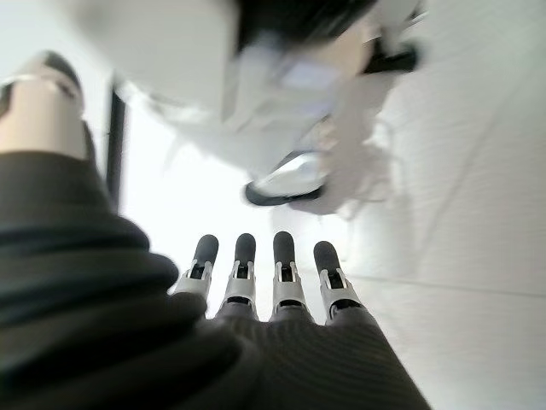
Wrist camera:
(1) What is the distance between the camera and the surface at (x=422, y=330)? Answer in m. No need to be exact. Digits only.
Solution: 0.59
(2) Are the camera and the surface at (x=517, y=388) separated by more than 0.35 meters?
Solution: yes
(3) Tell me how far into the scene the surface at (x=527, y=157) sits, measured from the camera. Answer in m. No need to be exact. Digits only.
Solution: 0.59
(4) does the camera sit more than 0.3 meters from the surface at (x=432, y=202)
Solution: yes
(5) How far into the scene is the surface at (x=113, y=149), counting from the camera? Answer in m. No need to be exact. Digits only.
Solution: 0.67
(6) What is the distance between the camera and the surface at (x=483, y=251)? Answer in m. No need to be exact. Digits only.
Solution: 0.58
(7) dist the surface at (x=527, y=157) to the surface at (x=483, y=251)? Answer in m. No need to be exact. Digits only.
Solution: 0.23
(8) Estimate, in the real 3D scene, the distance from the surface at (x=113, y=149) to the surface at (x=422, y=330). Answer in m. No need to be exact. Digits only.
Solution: 0.81
